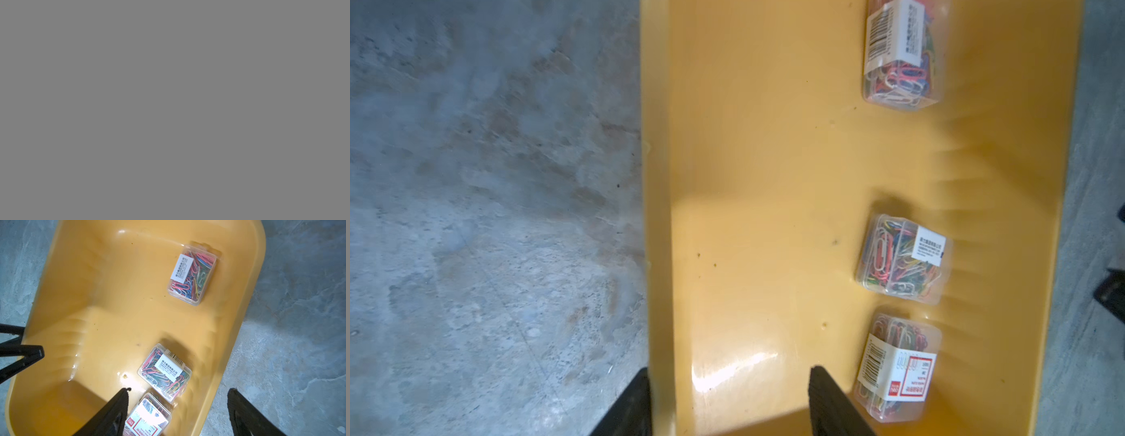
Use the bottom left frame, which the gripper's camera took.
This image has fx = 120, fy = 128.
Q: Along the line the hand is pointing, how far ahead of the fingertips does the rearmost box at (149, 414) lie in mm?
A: 47
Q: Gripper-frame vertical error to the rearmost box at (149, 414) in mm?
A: down by 107
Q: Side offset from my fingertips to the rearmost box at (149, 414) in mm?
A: left by 41
